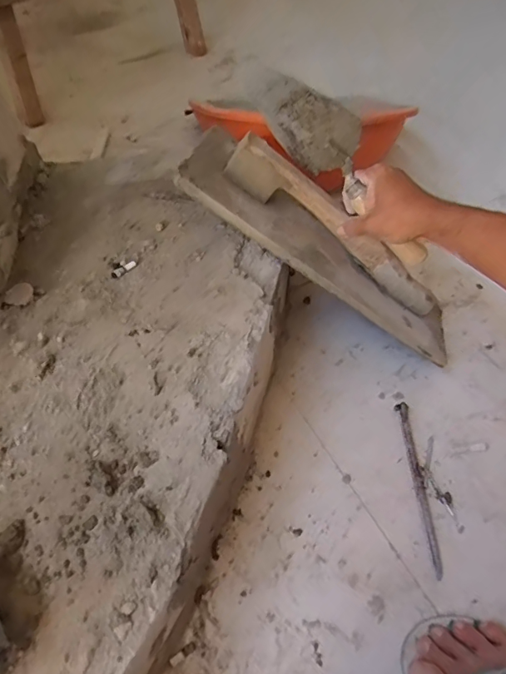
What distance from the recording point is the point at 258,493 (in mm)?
589

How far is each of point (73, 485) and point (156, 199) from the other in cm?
40.1

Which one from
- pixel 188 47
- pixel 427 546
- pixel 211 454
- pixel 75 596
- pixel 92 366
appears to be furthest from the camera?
pixel 188 47

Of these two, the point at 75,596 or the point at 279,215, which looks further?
the point at 279,215

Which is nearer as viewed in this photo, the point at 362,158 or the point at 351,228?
the point at 351,228

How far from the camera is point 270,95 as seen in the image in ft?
1.744

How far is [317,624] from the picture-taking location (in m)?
0.511

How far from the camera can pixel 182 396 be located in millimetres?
485

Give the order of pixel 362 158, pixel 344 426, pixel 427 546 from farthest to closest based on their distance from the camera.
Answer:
pixel 362 158 → pixel 344 426 → pixel 427 546

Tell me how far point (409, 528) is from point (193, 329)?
358mm

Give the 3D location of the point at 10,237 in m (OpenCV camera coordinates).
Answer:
(-0.306, -0.125, 0.583)

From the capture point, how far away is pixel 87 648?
1.188 ft

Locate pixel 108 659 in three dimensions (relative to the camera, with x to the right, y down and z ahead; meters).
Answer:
(-0.113, 0.253, 0.362)

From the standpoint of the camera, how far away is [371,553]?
1.817 ft

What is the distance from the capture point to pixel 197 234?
0.619 metres

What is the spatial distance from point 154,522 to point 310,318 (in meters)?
0.427

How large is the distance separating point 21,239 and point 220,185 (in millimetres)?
270

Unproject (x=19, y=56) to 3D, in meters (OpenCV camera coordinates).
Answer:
(-0.459, -0.551, 0.909)

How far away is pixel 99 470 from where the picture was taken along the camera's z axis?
0.429 m

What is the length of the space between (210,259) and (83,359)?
0.200 metres

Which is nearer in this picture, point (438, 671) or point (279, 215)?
point (438, 671)

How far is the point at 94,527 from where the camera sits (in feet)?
1.343

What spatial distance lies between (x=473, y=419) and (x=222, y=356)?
0.381m
